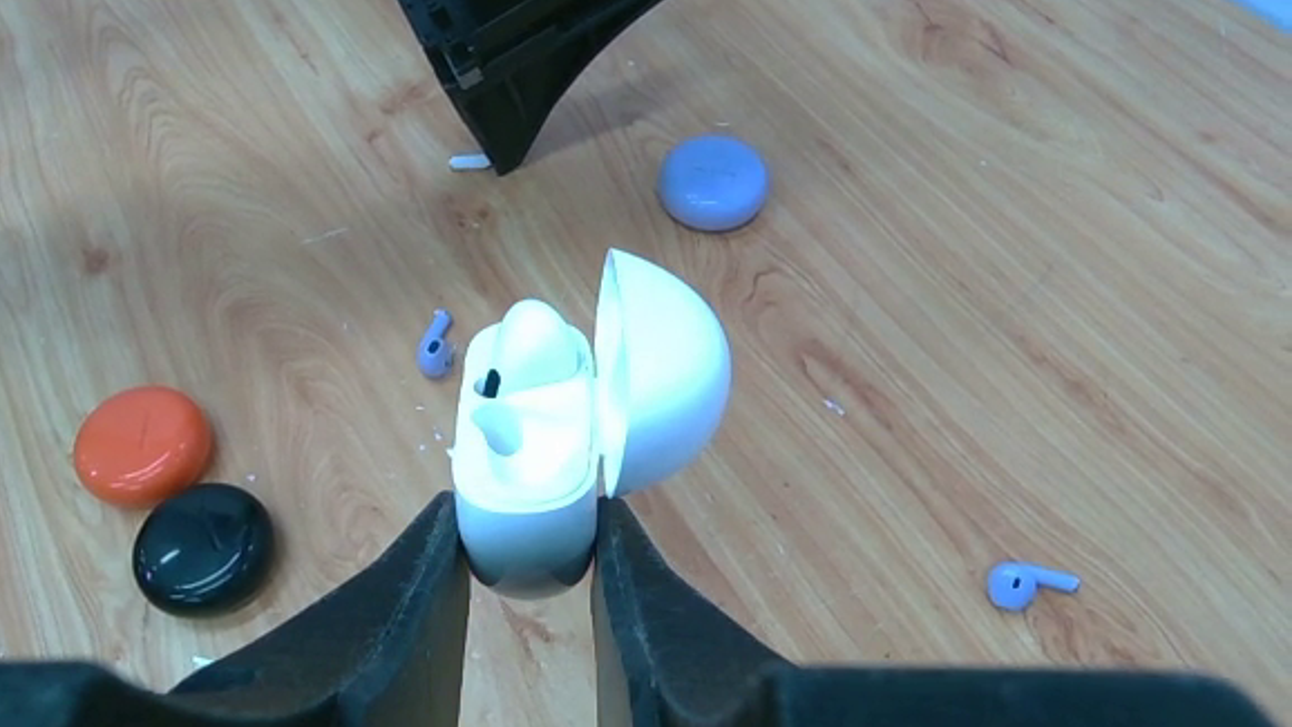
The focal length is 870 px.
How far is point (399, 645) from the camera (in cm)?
8.6
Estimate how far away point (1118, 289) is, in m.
0.375
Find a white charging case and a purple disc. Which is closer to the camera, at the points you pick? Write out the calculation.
White charging case: at (580, 421), depth: about 12.4 cm
Purple disc: at (714, 184), depth: about 38.4 cm
Depths: 12.4 < 38.4
Closer: white charging case
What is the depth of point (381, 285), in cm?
38.4
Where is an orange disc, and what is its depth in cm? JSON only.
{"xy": [146, 441], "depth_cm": 32.2}
